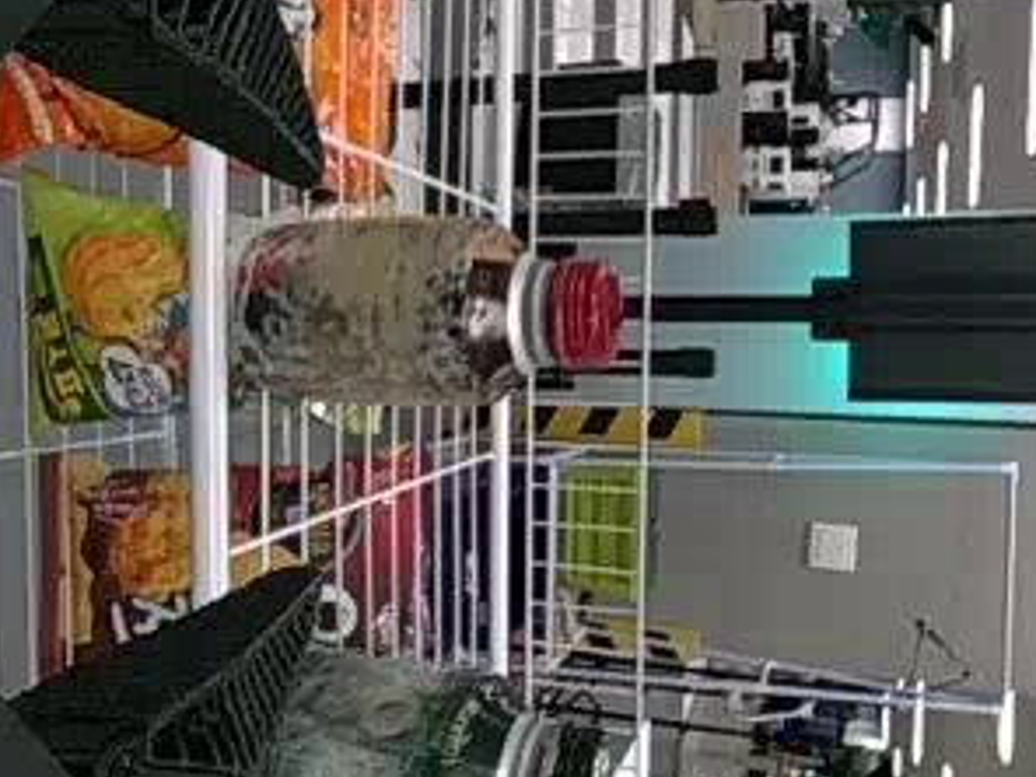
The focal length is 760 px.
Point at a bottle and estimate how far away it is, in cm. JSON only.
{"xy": [407, 313], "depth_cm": 24.2}
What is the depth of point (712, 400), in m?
2.098
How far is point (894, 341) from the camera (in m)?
1.358
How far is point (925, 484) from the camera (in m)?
1.971
